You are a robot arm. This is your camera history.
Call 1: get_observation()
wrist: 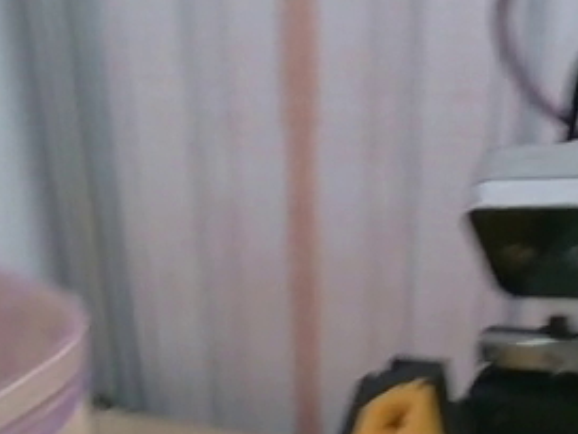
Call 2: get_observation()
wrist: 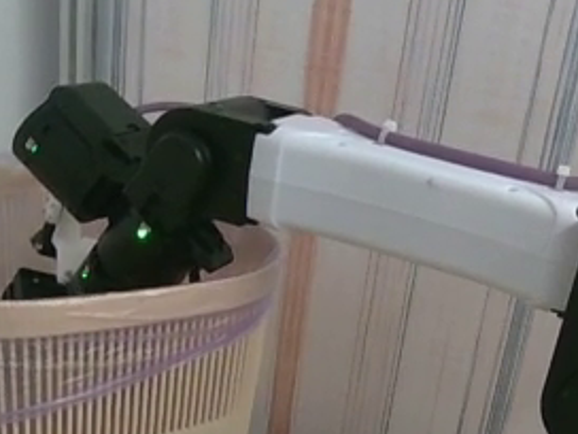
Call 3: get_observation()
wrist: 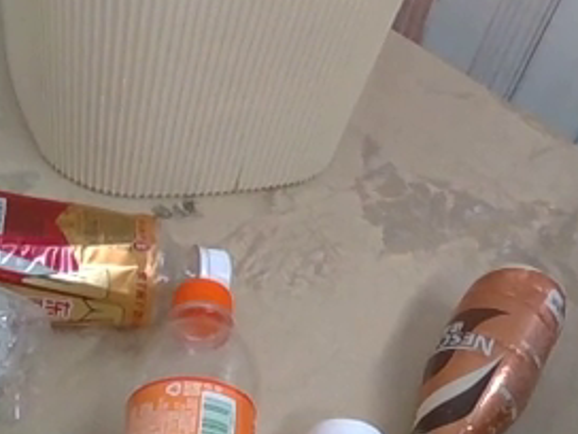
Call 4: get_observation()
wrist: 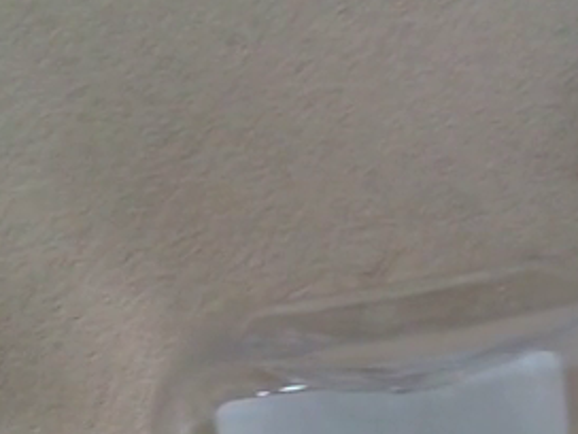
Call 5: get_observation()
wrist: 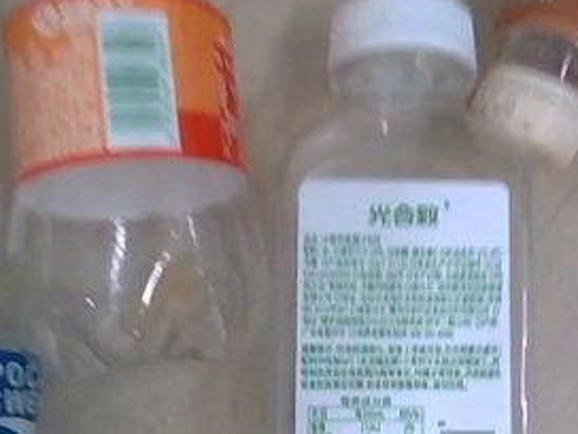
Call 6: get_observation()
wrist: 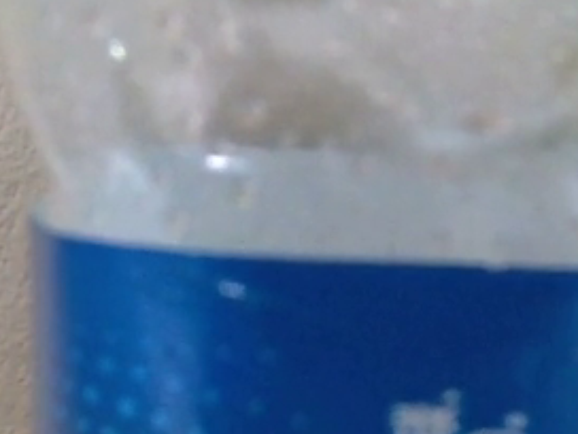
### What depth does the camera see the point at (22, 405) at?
88 mm

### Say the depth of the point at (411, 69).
72 mm

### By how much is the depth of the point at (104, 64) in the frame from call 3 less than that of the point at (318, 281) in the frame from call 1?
451 mm

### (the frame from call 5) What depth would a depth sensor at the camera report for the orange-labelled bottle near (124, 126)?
194 mm

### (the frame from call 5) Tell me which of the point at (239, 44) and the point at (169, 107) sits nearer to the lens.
The point at (169, 107)

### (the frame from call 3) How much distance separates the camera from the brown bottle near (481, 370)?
406 mm

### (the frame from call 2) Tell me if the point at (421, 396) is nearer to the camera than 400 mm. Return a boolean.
False

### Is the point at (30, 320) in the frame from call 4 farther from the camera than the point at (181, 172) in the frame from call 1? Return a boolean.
False

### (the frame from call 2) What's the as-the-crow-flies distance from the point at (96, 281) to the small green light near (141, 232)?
49 mm

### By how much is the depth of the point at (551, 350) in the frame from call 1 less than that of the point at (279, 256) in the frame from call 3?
250 mm

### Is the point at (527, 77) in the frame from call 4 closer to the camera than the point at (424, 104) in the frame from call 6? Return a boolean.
False

